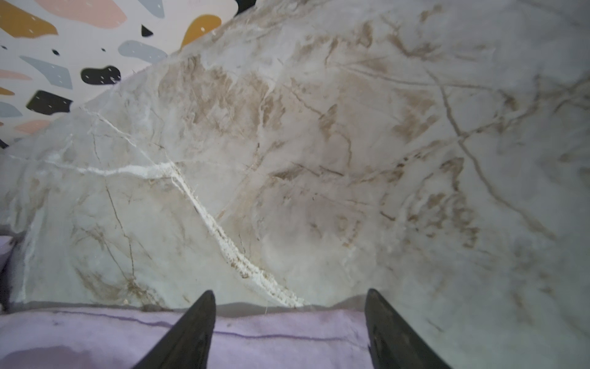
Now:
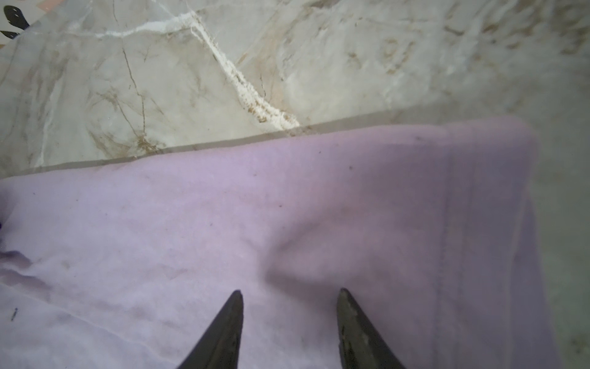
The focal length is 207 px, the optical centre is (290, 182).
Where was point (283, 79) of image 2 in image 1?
[259, 239]
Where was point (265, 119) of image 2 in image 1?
[247, 275]
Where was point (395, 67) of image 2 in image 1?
[349, 241]
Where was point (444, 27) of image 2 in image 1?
[380, 212]
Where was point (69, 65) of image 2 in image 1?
[51, 195]
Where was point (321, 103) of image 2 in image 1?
[293, 265]
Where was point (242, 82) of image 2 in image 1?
[223, 237]
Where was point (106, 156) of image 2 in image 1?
[95, 297]
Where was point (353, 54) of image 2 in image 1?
[314, 225]
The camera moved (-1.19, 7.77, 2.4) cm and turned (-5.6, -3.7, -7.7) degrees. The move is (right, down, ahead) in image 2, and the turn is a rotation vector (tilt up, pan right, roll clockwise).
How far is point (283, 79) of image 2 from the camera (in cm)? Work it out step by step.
Same point in image 1: (259, 239)
Lens distortion: small, but non-square pixels can throw off triangulation
Depth: about 12.4 cm
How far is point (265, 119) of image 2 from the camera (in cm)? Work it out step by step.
Same point in image 1: (247, 275)
Lens distortion: small
Corrected for the turn = (247, 275) rotated by (5.6, 3.7, 7.7) degrees = (252, 245)
Disparity in y = 245 - 119 = 126 px
Pixels from centre = 245 - 182 = 63 px
Depth = (focal length * move down - pixels from centre * move ahead) / disparity = (207 * 7.77 - 63 * 2.4) / 126 = (1608.39 - 151.2) / 126 = 1457.19 / 126 = 11.6 cm
